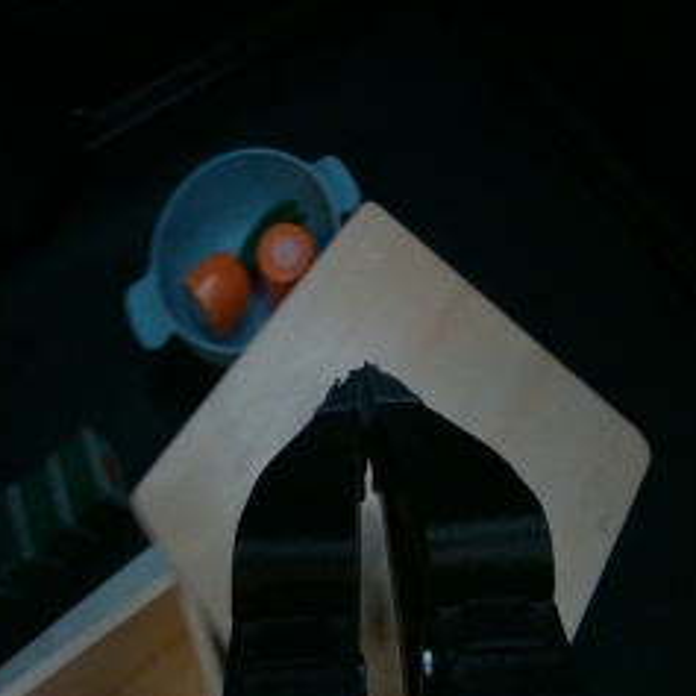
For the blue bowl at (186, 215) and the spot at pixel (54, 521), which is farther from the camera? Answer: Looks like the blue bowl at (186, 215).
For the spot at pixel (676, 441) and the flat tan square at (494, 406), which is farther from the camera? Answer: Looks like the spot at pixel (676, 441).
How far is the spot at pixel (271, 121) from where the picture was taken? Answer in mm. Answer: The camera is 433 millimeters from the spot at pixel (271, 121).
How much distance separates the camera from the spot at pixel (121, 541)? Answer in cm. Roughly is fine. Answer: 27 centimeters.
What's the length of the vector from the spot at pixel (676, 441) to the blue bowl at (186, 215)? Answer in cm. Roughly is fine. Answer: My estimate is 37 centimeters.
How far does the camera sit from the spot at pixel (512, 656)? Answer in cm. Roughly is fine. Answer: Around 7 centimeters.
